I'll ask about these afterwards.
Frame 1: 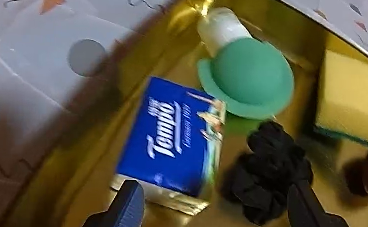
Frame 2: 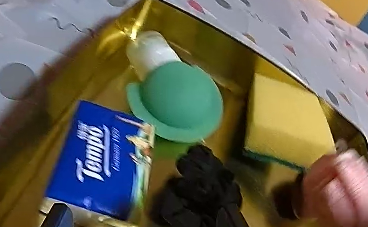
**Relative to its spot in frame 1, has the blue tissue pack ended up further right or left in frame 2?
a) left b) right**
a

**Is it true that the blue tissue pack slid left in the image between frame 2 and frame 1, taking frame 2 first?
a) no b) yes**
a

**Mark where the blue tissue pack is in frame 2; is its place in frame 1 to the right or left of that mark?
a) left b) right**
b

